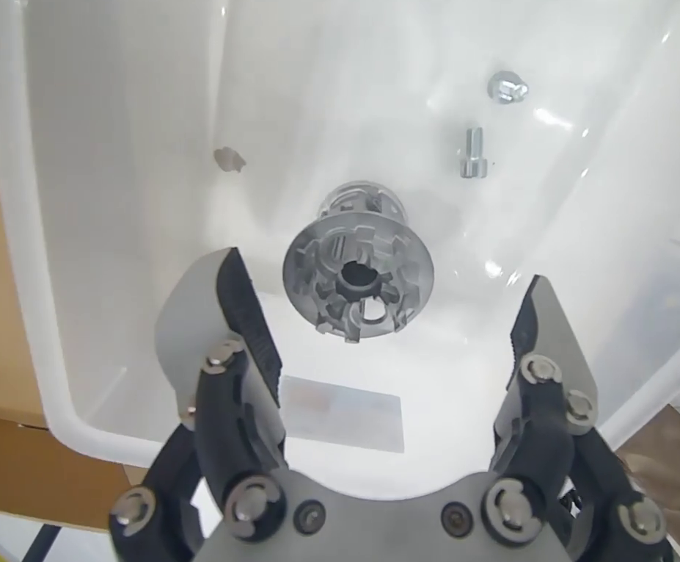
### Check: pixel [254, 34] nearer than 8 cm to camera? Return a boolean.
False

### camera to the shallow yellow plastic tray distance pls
No shallow yellow plastic tray in view.

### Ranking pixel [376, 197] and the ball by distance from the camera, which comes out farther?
Can't see any ball.

